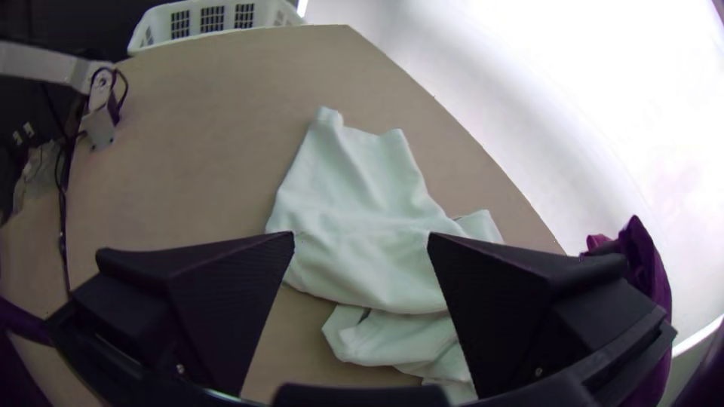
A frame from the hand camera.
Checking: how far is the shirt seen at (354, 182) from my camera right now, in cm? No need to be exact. 36 cm
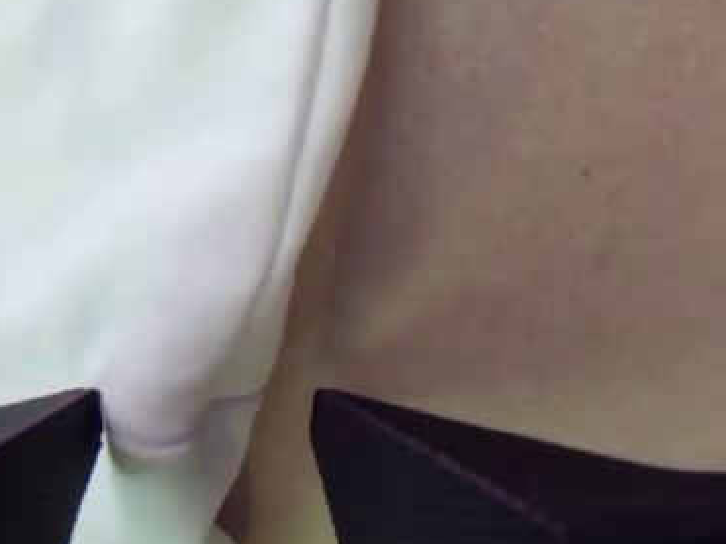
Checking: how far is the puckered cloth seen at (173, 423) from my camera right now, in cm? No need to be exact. 11 cm
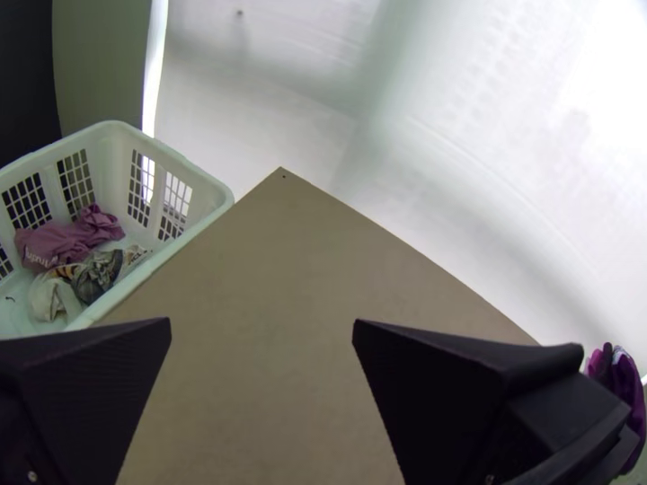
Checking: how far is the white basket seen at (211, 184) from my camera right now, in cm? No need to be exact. 53 cm
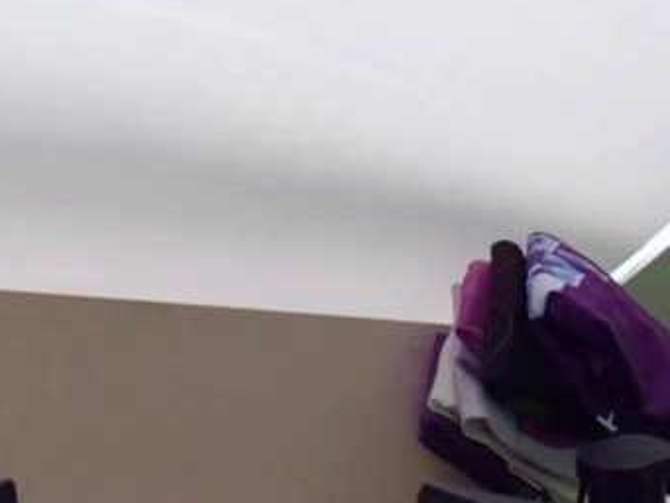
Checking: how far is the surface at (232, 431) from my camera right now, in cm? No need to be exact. 52 cm
